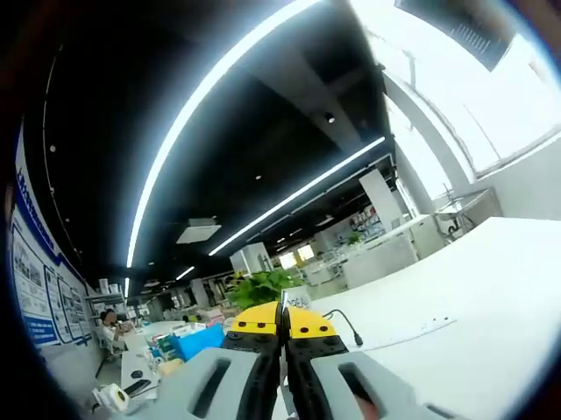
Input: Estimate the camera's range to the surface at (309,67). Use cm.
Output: 165.7 cm.
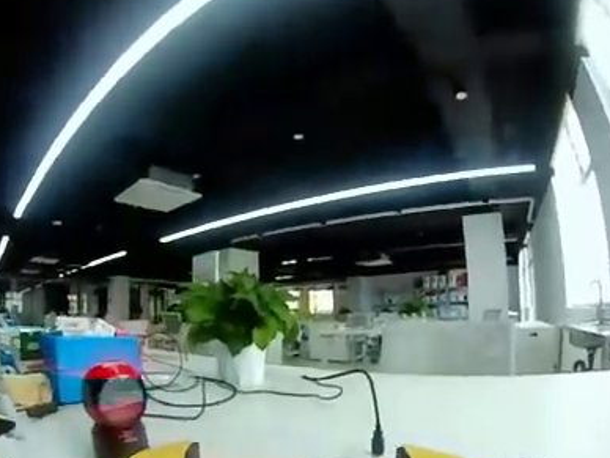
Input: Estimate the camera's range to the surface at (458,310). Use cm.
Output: 486.0 cm.
